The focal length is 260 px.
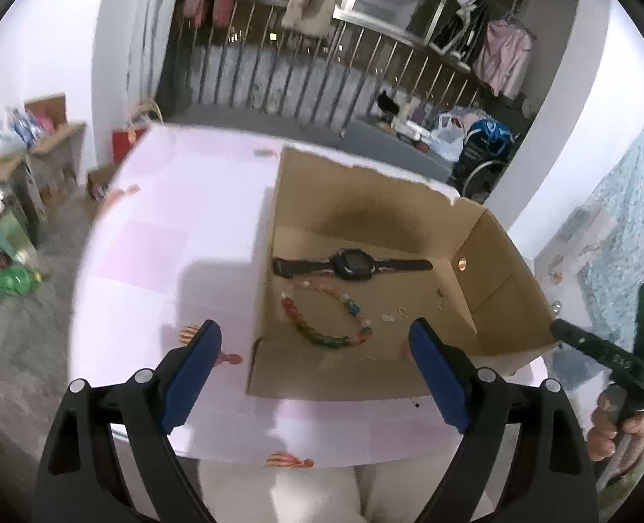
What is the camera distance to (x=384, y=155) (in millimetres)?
1161

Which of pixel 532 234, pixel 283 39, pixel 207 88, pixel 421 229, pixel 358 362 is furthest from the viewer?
pixel 207 88

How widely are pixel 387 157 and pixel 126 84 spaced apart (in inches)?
52.35

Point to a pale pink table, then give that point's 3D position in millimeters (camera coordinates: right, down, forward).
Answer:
(164, 238), at (-183, -26, 267)

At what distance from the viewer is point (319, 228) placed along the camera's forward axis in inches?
13.48

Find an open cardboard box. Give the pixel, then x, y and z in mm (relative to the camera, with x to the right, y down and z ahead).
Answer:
(370, 195), at (59, -80, 309)

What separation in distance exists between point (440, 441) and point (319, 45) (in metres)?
2.375

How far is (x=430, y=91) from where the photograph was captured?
6.030ft

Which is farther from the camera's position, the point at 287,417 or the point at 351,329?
the point at 351,329

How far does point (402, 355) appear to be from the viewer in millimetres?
257

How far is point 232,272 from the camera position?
0.269 meters

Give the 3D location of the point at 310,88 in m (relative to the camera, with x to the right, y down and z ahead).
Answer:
(-0.087, -1.465, 1.878)

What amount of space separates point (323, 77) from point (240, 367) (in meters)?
2.291

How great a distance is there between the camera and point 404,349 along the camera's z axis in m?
0.263

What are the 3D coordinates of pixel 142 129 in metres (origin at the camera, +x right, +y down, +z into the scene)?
(-0.807, -0.590, 0.865)

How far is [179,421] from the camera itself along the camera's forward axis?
6.2 cm

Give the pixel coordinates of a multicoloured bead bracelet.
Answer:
(327,319)

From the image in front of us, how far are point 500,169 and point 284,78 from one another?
1830 millimetres

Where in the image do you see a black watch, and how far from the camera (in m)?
[353, 264], 0.309 m

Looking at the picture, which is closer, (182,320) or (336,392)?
(336,392)

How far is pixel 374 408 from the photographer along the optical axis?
209 millimetres
